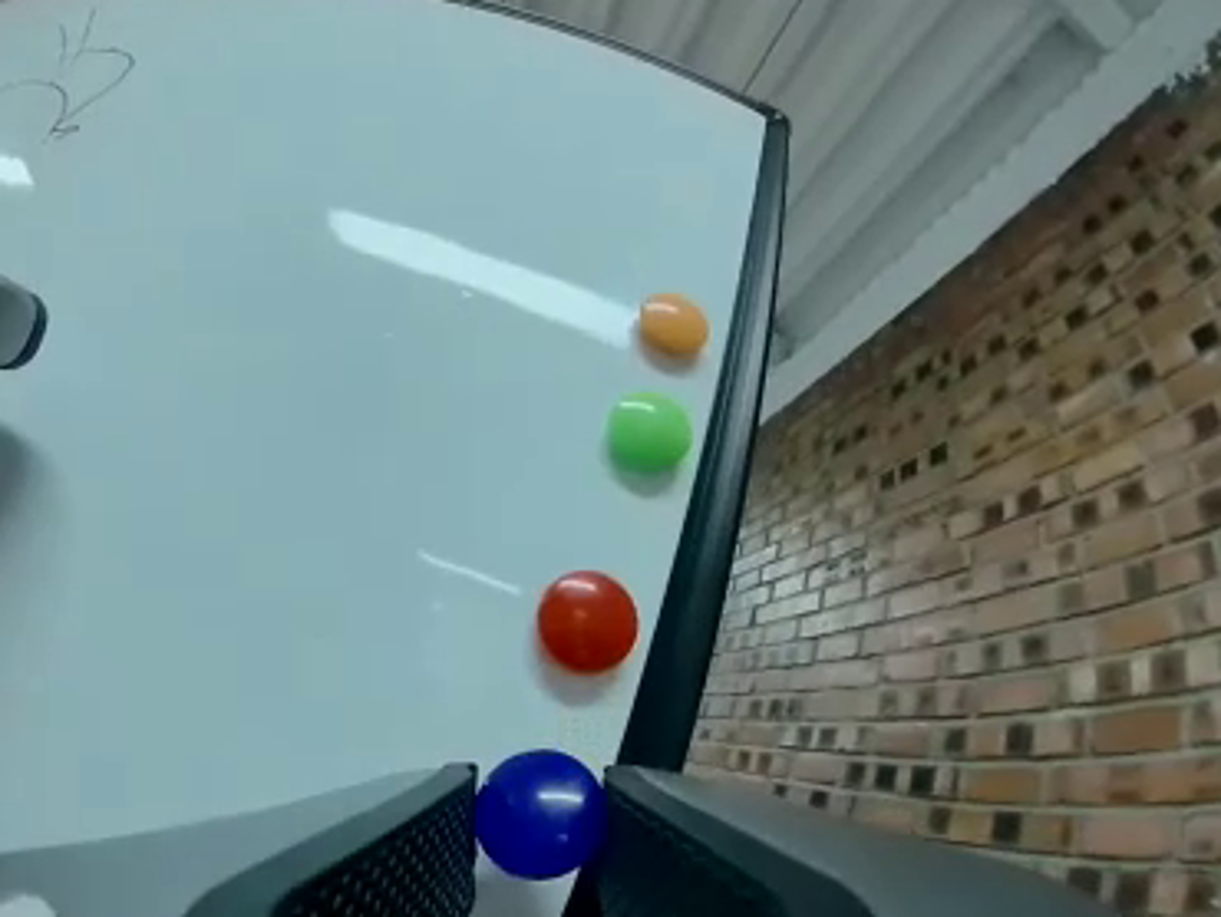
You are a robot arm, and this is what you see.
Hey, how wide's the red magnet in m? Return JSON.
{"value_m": 0.029}
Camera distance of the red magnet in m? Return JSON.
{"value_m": 0.137}
